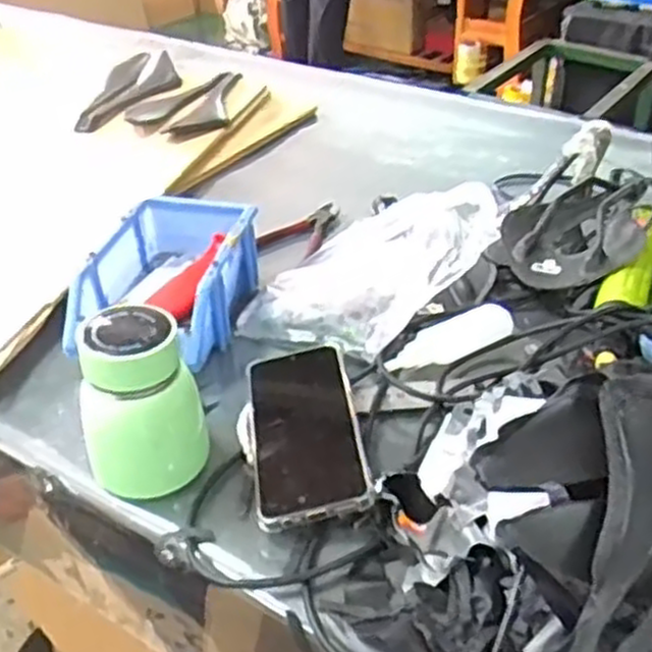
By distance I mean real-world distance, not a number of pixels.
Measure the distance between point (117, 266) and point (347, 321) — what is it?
0.220 meters

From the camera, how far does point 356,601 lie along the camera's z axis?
491 mm

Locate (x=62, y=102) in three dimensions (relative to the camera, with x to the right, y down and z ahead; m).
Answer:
(-0.360, -0.306, 1.094)

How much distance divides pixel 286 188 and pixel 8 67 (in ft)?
1.706

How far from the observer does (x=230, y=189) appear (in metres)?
1.005

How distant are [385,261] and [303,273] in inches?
3.35

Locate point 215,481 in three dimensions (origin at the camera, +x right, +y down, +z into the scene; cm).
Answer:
(-8.1, 11.3, 58.9)

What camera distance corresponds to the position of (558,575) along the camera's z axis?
433 millimetres

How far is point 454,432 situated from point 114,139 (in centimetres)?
63.8

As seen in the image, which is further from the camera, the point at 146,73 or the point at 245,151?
the point at 146,73

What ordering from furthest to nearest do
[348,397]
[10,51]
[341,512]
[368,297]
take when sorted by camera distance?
1. [10,51]
2. [368,297]
3. [348,397]
4. [341,512]

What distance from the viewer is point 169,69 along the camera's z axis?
117.0 centimetres

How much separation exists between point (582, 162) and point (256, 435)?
0.470 meters

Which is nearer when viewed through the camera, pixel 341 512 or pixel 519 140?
pixel 341 512

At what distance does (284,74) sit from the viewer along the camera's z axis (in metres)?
1.180

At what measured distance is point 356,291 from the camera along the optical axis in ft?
2.278

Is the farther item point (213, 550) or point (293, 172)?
point (293, 172)

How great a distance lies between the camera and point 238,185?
100.6 cm

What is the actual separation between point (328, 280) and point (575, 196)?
10.85 inches

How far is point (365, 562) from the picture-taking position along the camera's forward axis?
51.3cm

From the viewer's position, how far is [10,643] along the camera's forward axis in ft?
4.048

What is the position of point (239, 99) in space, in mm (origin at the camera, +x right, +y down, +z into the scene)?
(-117, -309, 1089)

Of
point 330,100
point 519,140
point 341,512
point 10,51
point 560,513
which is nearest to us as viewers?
point 560,513
